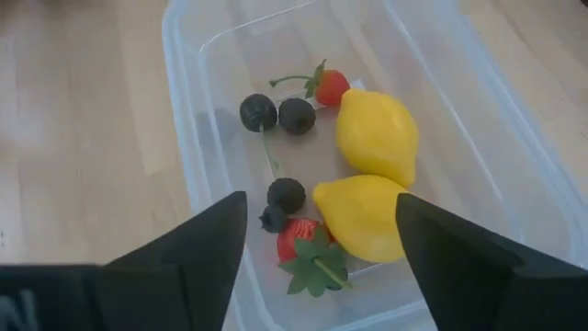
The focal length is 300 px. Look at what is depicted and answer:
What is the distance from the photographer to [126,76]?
0.807ft

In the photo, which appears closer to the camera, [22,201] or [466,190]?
[466,190]

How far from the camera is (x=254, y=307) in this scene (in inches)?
6.71

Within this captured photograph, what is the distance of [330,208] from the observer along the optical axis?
0.515ft

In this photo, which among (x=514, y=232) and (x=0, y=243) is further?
(x=0, y=243)

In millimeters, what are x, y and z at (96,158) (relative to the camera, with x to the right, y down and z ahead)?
(-147, -3, 221)

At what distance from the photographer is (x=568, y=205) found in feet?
0.553

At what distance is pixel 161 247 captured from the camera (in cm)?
6.6

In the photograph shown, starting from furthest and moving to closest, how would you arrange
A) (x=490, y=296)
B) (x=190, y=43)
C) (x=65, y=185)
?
1. (x=190, y=43)
2. (x=65, y=185)
3. (x=490, y=296)

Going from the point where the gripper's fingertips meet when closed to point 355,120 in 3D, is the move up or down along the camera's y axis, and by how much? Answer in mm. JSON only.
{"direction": "up", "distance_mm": 42}

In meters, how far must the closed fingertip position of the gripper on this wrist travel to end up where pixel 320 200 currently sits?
0.054

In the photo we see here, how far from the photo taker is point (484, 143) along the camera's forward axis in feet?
0.614

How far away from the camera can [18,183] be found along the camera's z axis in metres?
0.222

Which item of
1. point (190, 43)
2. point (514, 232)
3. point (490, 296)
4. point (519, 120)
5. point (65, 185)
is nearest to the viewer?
point (490, 296)

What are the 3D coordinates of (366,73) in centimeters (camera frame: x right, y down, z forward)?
(5.4, -6.6, 21.9)

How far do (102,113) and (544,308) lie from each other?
0.277 metres

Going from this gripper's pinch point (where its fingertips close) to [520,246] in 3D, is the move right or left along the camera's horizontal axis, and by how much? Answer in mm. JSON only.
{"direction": "right", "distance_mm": 44}

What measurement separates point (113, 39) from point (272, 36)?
0.146 meters

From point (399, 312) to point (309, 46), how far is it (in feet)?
0.634

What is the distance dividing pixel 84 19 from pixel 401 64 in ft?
0.953

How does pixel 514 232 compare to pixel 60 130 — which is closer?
pixel 514 232

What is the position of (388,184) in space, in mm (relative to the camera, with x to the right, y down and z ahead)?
(49, 11, 153)

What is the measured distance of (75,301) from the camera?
0.034m

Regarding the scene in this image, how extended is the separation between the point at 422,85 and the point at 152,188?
0.204 meters

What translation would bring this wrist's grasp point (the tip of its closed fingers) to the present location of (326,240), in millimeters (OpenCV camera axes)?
(7, 22, 44)

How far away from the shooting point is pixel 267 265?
178 millimetres

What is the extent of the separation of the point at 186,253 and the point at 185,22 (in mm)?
252
